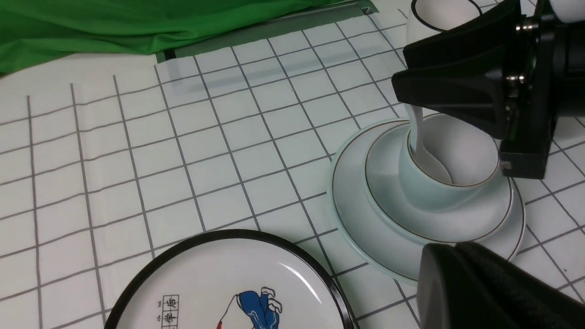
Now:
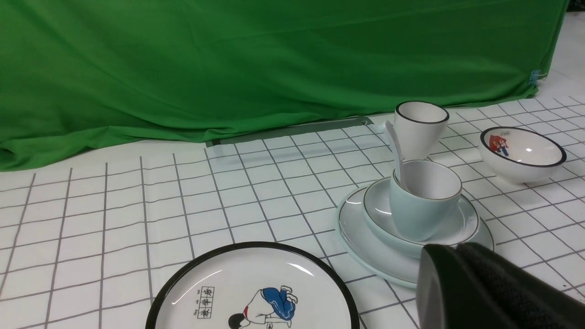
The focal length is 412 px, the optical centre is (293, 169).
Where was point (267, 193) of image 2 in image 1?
[241, 137]
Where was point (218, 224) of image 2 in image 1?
[179, 191]
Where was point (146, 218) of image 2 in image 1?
[87, 187]
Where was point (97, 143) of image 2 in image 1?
[10, 65]
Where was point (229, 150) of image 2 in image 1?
[187, 68]
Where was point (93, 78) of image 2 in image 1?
out of view
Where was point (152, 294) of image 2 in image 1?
[104, 306]
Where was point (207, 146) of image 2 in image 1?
[159, 61]
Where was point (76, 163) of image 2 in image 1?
out of view
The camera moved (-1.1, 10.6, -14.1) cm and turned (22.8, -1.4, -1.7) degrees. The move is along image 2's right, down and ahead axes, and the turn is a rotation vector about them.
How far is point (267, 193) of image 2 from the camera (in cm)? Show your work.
Match in image 1: (241, 137)
Lens distortion: small
Without the rotation = (241, 137) rotated by (-22.8, 1.4, 1.7) degrees = (247, 304)
Parallax in y = 304 - 193 = 111 px
Pixels from centre = 304 - 169 = 135 px
Depth = (focal length · move down - pixels from centre · move ahead) / parallax = (412 · 10.6 - 135 · (-14.1)) / 111 = (4367.2 - (-1903.5)) / 111 = 6270.7 / 111 = 56.5 cm
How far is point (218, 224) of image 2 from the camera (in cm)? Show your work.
Match in image 1: (179, 191)
Lens distortion: small
Without the rotation = (179, 191) rotated by (-22.8, 1.4, 1.7) degrees = (175, 364)
Parallax in y = 364 - 224 = 140 px
Pixels from centre = 364 - 169 = 195 px
Depth = (focal length · move down - pixels from centre · move ahead) / parallax = (412 · 10.6 - 195 · (-14.1)) / 140 = (4367.2 - (-2749.5)) / 140 = 7116.7 / 140 = 50.8 cm
